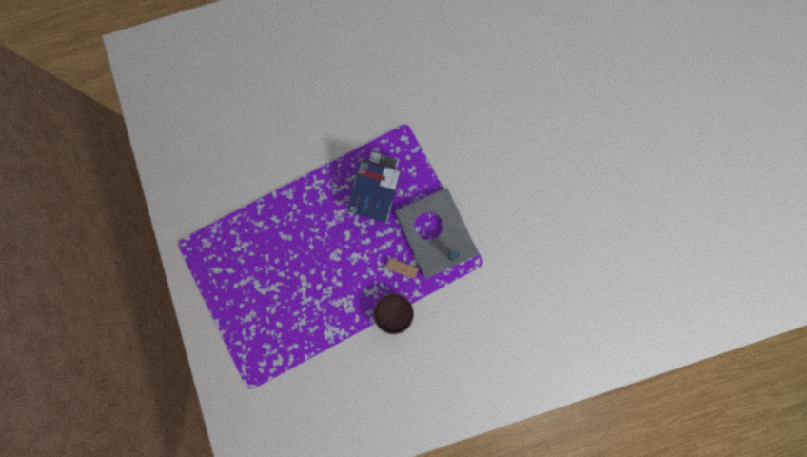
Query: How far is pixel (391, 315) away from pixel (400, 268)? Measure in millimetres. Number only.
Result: 82
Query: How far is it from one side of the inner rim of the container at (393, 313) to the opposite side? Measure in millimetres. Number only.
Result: 62
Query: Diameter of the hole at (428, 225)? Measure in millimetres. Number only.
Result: 50
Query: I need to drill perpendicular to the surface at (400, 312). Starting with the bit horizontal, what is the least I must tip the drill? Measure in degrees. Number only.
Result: 90
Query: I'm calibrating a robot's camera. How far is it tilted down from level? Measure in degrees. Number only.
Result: 84
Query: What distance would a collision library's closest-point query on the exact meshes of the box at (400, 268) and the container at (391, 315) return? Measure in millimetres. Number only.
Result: 34
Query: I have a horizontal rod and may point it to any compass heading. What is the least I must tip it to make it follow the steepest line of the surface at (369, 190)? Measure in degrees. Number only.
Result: 23
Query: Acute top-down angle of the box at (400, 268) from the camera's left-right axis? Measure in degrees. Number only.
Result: 19
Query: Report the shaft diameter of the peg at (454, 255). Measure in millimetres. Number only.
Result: 15
